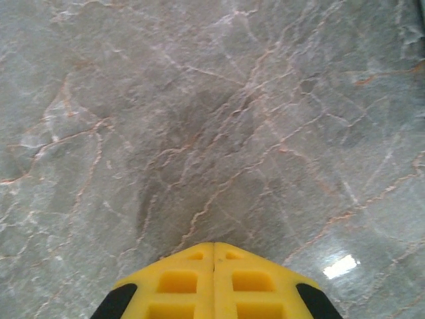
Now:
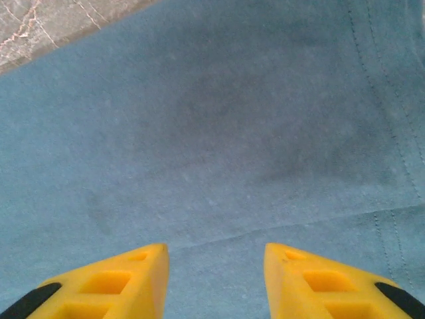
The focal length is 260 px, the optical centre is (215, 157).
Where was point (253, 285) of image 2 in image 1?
out of view
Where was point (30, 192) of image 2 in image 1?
out of view
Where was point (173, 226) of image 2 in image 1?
out of view
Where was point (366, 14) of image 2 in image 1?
out of view
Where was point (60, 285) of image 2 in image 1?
on the gripper
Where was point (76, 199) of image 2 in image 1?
out of view
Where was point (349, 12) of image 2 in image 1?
out of view
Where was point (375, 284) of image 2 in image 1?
on the gripper
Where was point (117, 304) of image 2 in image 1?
on the gripper
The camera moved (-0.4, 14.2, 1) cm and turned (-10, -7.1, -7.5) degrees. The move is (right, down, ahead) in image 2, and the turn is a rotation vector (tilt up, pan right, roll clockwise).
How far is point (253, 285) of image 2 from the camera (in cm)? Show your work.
In image 1: out of view, so can't triangulate
Depth by eye ≈ 14.8 cm
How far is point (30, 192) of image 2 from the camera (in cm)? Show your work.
In image 1: out of view, so can't triangulate
Depth by eye ≈ 15.0 cm
